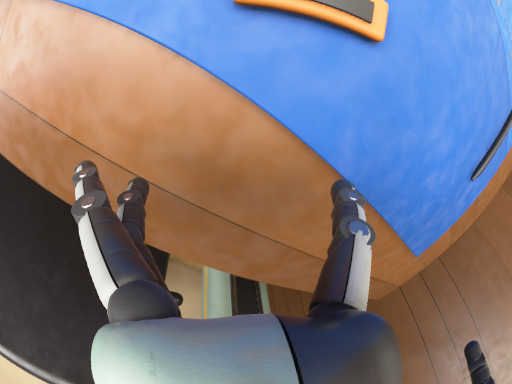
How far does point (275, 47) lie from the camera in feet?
0.41

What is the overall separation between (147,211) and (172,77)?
0.16 m

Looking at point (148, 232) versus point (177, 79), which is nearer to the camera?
point (177, 79)

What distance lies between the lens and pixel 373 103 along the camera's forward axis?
0.16 m

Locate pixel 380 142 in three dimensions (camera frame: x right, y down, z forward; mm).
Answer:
(140, -56, 188)

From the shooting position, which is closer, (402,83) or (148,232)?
(402,83)

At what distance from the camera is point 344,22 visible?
0.338 ft

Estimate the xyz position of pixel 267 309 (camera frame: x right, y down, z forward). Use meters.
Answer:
(0.038, 0.388, 0.577)

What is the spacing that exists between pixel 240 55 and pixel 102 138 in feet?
0.51

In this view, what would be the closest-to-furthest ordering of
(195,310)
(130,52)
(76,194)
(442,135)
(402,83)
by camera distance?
(76,194) → (130,52) → (402,83) → (442,135) → (195,310)

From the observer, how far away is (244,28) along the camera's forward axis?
0.11 metres

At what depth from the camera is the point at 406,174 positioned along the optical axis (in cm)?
22.3

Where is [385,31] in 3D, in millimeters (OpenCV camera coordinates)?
(120, -149, 113)

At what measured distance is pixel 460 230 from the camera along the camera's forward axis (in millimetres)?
437

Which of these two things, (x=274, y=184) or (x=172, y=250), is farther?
(x=172, y=250)

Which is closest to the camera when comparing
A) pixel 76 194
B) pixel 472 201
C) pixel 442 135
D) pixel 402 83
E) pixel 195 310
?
pixel 76 194

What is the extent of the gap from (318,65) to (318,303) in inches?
6.59

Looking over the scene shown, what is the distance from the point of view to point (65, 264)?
0.30 m

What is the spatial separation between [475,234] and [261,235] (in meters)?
1.18

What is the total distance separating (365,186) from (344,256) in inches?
7.24

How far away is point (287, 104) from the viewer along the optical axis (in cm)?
15.7

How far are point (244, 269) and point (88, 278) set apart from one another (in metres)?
0.40

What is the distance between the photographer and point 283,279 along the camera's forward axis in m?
0.36
